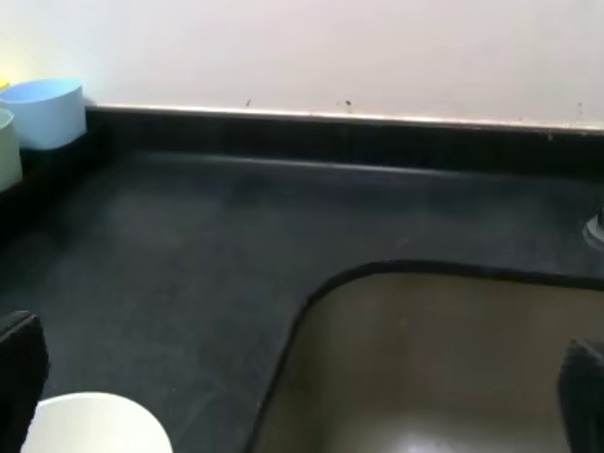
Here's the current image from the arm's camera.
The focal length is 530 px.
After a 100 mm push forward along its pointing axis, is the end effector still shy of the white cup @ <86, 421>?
no
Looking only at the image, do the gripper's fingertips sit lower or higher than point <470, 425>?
In the image, the gripper's fingertips appear higher than point <470, 425>.
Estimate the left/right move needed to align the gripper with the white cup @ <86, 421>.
About 79 mm to the left.
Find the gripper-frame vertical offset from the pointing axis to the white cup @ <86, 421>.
Offset is 93 mm down.
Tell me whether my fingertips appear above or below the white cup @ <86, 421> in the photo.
The fingertips appear above the white cup @ <86, 421> in the photo.
